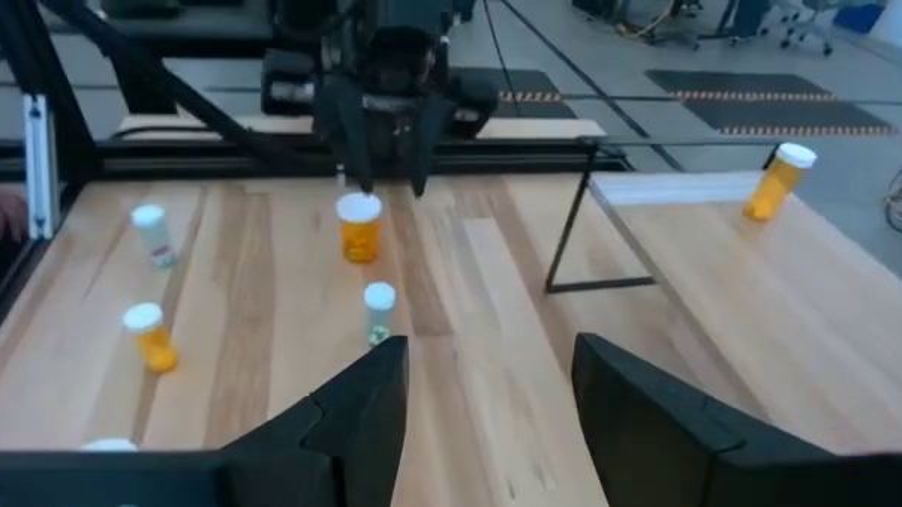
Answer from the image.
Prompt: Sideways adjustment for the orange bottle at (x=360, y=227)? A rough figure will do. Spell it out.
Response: left: four inches

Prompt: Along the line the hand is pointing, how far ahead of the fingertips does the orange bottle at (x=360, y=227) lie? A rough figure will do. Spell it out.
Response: fifteen inches

